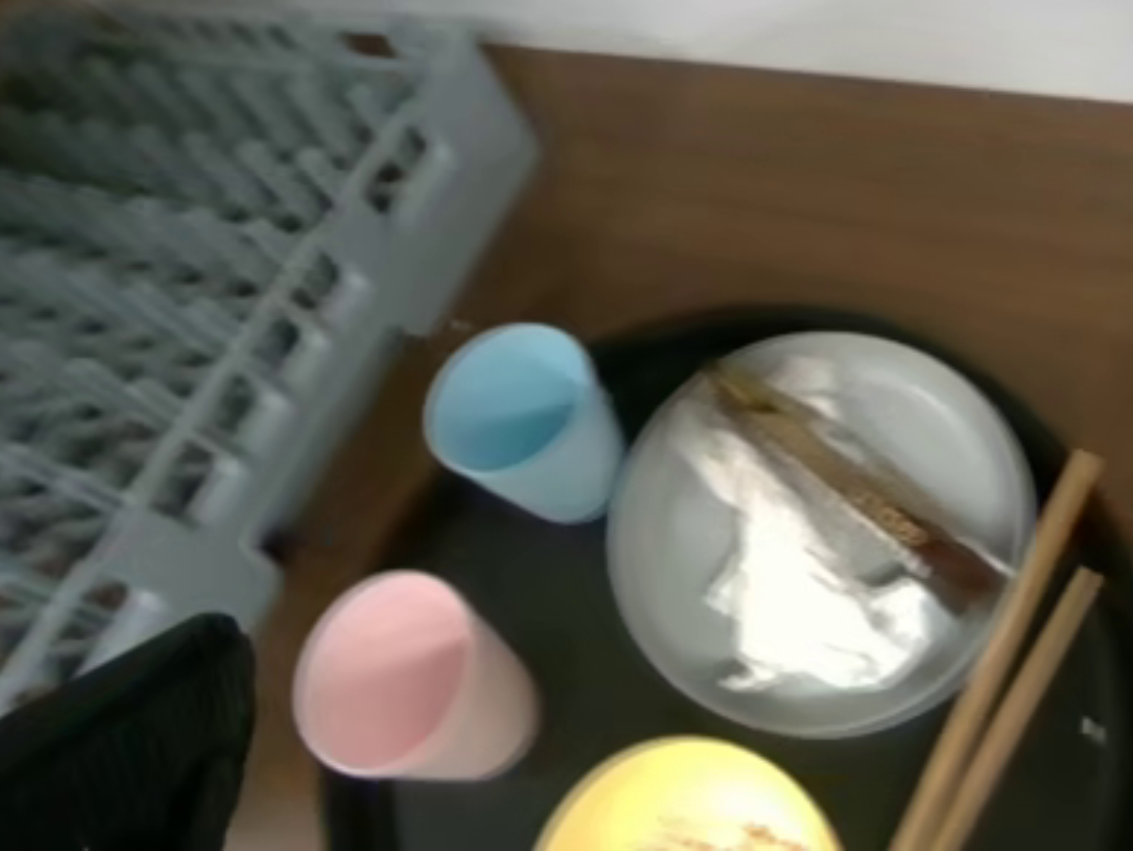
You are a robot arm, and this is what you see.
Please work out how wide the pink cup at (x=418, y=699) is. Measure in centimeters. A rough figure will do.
I'd estimate 9 cm.
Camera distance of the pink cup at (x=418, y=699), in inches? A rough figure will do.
16 in or so.
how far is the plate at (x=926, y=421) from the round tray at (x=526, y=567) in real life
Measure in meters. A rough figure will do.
It comes to 0.21 m.
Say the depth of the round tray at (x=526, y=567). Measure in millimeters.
Looks like 472 mm.
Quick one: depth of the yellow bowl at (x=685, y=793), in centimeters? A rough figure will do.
About 37 cm from the camera.
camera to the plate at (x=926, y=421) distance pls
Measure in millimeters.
About 444 mm from the camera.
